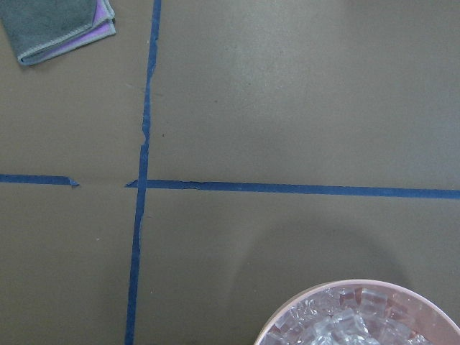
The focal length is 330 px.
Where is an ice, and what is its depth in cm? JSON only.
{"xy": [372, 305], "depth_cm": 31.7}
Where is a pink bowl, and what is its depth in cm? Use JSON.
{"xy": [433, 323], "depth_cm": 28.8}
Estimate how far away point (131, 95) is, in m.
0.401
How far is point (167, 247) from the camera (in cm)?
37.7
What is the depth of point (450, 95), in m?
0.395
